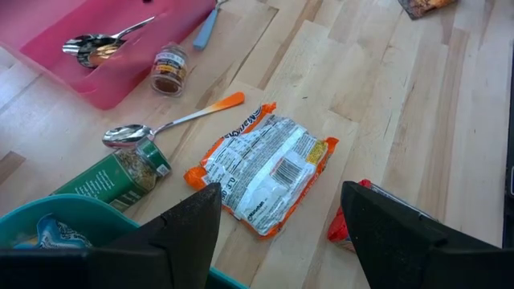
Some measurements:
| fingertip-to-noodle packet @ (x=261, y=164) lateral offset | Left: 9 millimeters |
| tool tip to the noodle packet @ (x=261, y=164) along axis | 144 millimeters |
